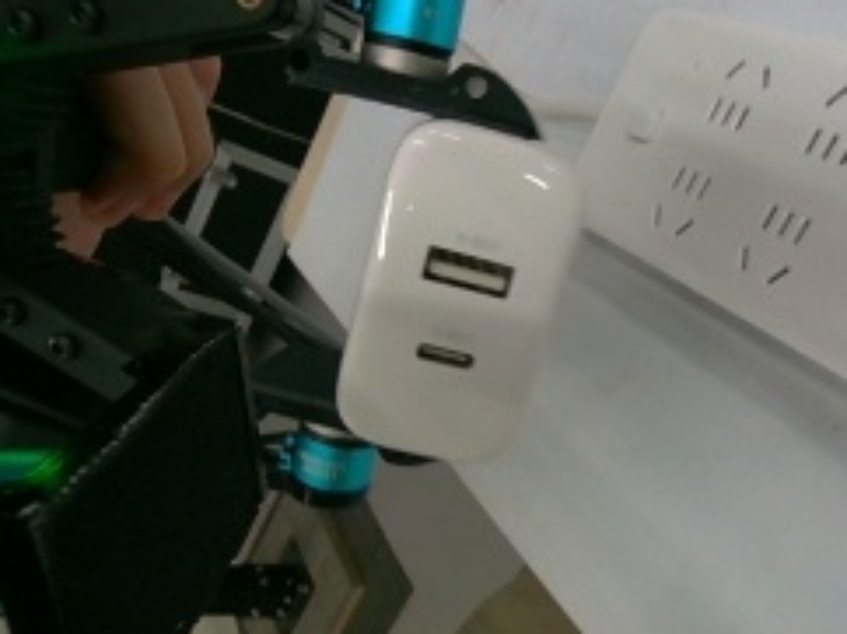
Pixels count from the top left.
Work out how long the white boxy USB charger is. Roughly 5 cm.
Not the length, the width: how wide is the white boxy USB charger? Roughly 3 cm.
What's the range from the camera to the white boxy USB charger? Roughly 10 cm.
